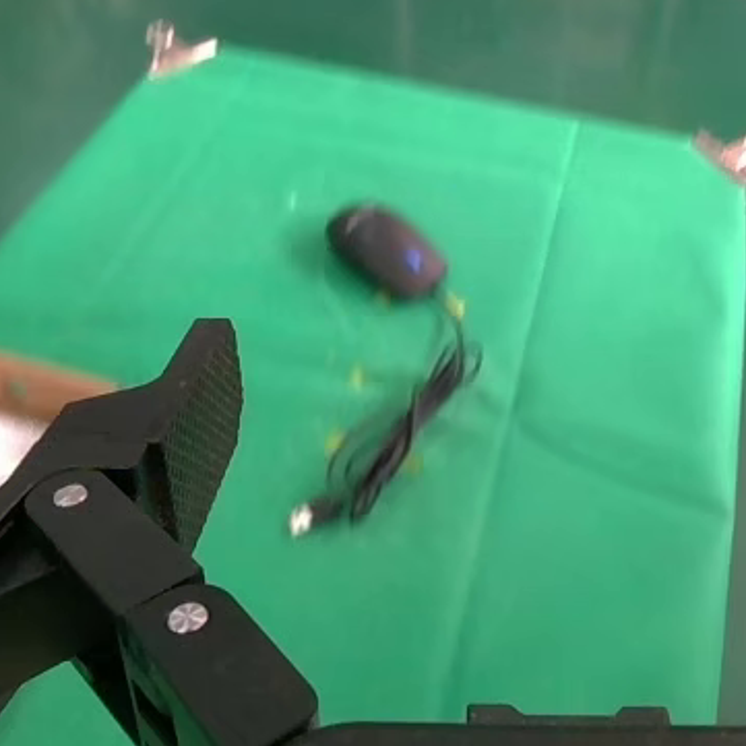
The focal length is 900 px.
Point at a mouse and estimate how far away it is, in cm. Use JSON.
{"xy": [385, 246], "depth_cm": 66.3}
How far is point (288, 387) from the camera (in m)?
0.61
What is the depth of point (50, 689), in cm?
48.0
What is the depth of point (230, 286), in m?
0.66
